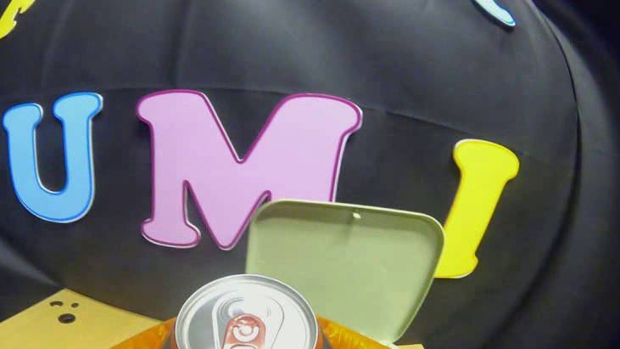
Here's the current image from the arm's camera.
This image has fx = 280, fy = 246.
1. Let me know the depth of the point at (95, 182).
15.1in
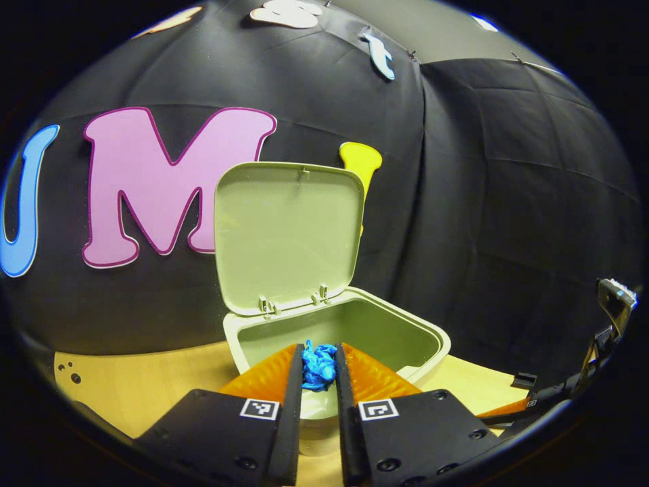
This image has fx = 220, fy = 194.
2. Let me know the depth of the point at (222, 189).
7.2in
